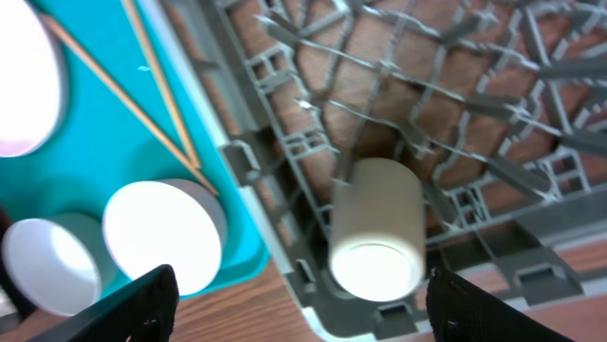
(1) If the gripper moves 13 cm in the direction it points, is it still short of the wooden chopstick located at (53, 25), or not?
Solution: Yes
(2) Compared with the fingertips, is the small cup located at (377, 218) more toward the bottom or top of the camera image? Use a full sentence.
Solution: The small cup located at (377, 218) is closer to the top edge than the fingertips.
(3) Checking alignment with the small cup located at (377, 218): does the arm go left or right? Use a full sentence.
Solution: In this image, the small cup located at (377, 218) sits on the gripper's right.
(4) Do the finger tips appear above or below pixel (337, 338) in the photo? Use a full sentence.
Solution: In the photo, the finger tips are above pixel (337, 338).
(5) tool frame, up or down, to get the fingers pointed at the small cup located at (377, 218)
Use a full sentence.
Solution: In the tool frame, the vertical direction toward the small cup located at (377, 218) is down.
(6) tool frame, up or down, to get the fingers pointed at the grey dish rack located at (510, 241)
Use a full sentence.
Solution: In the tool frame, the vertical direction toward the grey dish rack located at (510, 241) is down.
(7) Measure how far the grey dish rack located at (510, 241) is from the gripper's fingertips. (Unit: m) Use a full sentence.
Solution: The Euclidean distance from the gripper fingertips to the grey dish rack located at (510, 241) is 0.211 m.
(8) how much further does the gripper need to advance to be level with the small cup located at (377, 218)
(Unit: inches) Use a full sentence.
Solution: Moving straight along its axis, the tool tip reaches the level of the small cup located at (377, 218) after 3.4 in.
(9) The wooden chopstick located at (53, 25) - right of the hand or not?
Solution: No
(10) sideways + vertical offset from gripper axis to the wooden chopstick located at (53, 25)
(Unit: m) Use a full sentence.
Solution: To center the wooden chopstick located at (53, 25) on the tool axis, the gripper moves 0.241 m left and 0.076 m up.
